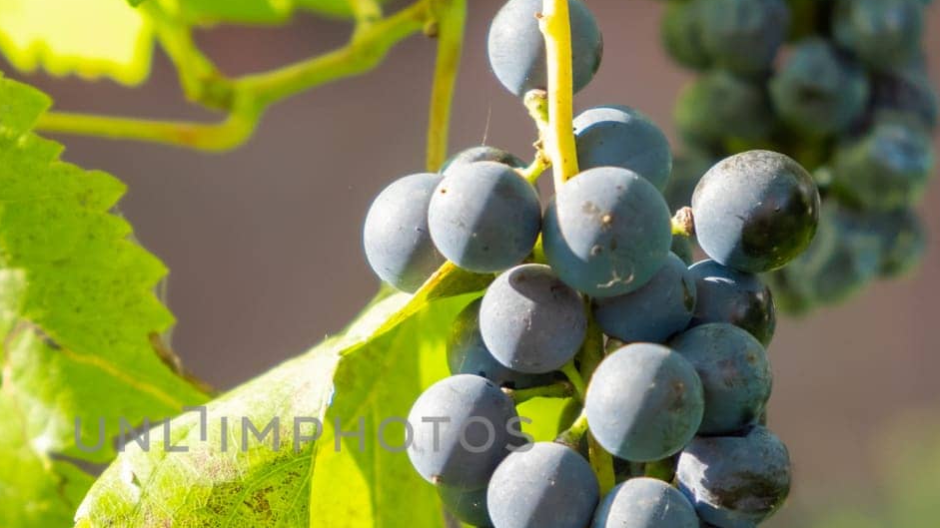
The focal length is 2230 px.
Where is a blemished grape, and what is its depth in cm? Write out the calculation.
Location: (608, 232)
Edge pixels: (571, 285), (643, 179)
Apparent span = sqrt((643 - 571)^2 + (285 - 179)^2) = 128 px
True span: about 1.7 cm
Depth = focal length * true span / apparent span = 2230 * 1.7 / 128 = 29.6 cm
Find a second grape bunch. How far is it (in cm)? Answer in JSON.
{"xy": [612, 482], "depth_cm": 30.7}
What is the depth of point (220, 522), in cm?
31.7
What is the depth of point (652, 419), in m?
0.287
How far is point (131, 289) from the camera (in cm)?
36.0
